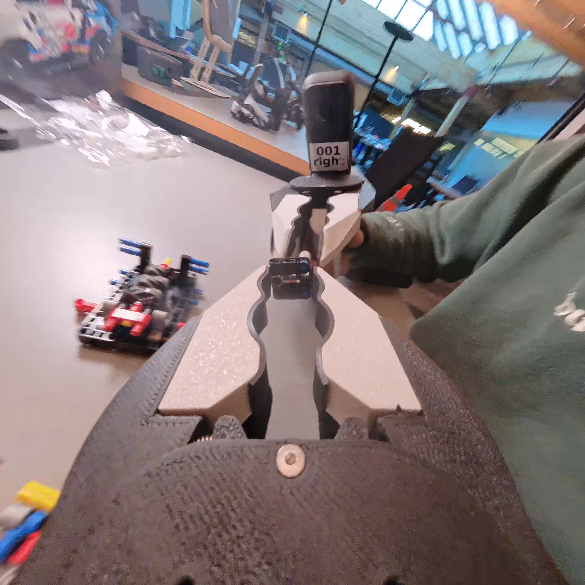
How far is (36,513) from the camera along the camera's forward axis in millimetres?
104

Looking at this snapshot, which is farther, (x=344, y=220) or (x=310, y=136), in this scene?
(x=310, y=136)

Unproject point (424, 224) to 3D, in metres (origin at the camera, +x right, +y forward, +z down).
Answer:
(0.208, 0.386, -0.107)

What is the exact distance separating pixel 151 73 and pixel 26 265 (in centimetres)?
70.5

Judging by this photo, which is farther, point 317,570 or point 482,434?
point 482,434

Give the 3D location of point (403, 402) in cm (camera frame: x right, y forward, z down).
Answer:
(3.0, 6.6, 2.9)

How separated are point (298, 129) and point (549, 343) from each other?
4.108 ft

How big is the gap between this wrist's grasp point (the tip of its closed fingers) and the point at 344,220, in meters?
0.06

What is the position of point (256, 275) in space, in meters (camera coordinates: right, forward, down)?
(-0.018, 0.121, -0.008)

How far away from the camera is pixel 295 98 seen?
1107mm

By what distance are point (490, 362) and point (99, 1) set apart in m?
0.76

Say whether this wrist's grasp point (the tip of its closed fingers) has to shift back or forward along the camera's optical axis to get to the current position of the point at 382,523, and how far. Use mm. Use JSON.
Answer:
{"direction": "back", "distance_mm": 111}

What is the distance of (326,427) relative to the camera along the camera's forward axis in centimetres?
18.8

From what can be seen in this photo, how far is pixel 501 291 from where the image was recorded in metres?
0.25

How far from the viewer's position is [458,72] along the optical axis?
495.4 cm

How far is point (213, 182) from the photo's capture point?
463 millimetres

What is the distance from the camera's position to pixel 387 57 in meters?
2.96

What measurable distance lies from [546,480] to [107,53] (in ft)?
2.67

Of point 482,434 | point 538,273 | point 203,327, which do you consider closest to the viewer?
point 482,434

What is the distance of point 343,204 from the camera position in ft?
0.66

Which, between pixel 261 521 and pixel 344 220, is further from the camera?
pixel 344 220

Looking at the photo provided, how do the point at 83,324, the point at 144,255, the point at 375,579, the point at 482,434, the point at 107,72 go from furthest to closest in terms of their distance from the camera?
the point at 107,72
the point at 144,255
the point at 83,324
the point at 482,434
the point at 375,579

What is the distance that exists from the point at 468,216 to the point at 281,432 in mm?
358

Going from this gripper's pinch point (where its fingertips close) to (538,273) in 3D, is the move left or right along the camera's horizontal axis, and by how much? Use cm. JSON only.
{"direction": "right", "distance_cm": 22.7}

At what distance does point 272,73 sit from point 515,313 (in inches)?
34.21

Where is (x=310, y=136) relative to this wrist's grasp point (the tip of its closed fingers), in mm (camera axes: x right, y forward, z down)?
(18, 86, -138)

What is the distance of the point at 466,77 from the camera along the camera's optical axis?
4969mm
